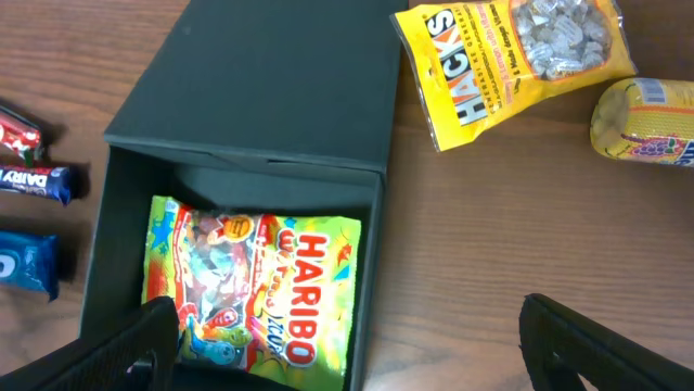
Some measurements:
In this wrist-cam shot, is the blue Oreo packet located at (27, 250) right of the fingers? Answer in JSON.
Answer:
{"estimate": false}
Robot, how far are your fingertips from the Haribo packet located at (254, 273)? Answer in cm. Answer in JSON.
Answer:
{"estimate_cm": 20.5}
Tell me the along-axis distance from the gripper's tips to the blue Oreo packet located at (27, 250). Answer in cm. Answer in JSON.
Answer:
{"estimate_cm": 18.5}
